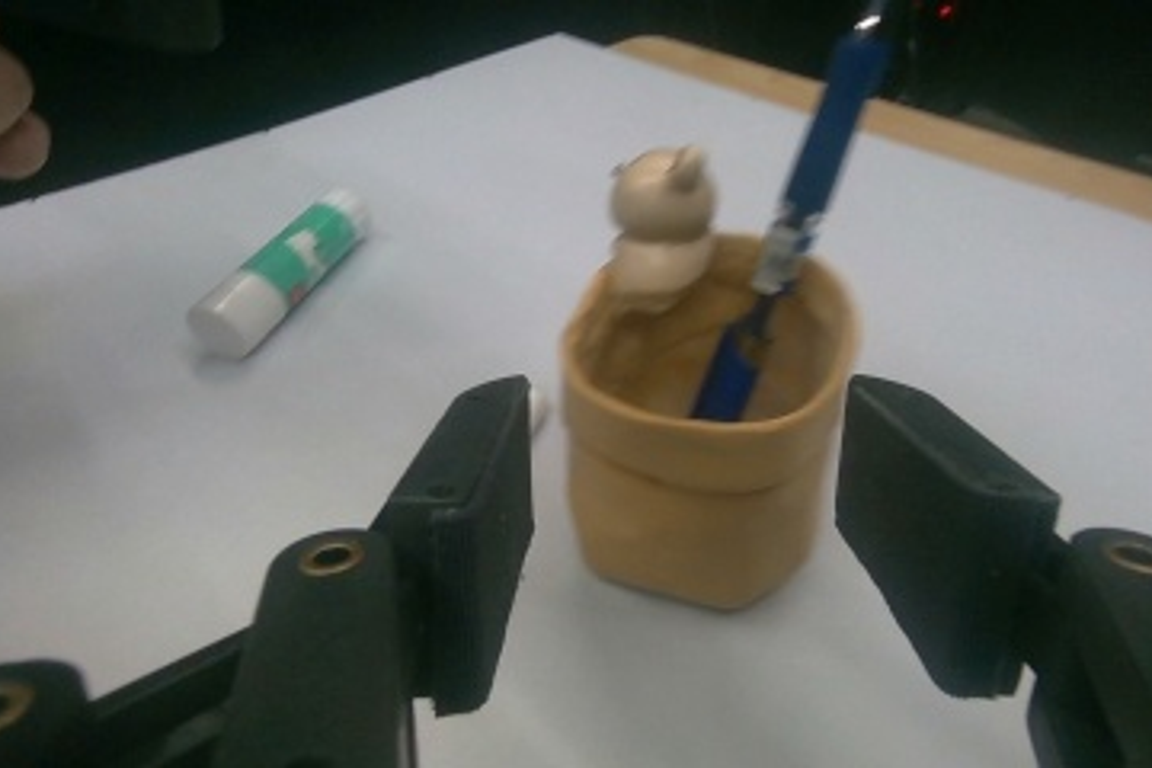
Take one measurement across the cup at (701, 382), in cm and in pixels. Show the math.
Real size ≈ 9.7 cm
Opposite edges: (663, 594), (728, 235)
Size in pixels = √((728 − 663)² + (594 − 235)²) = 365 px
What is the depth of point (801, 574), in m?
0.200
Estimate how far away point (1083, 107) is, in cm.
153.4
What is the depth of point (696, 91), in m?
0.474
